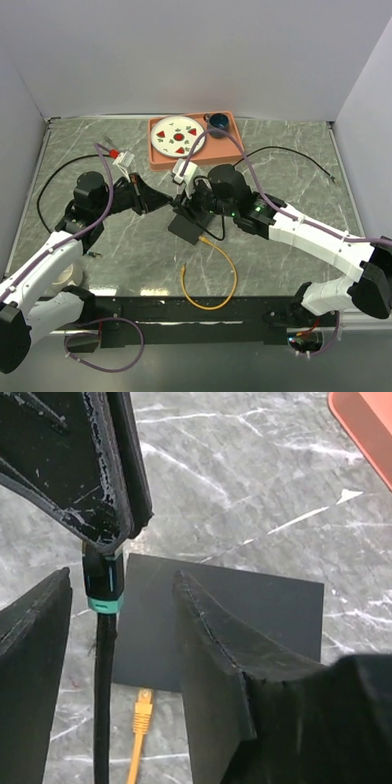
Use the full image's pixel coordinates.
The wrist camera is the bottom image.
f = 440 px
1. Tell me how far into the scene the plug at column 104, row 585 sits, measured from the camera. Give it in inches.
5.6 in
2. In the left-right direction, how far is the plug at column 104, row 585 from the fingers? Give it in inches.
left 0.2 in
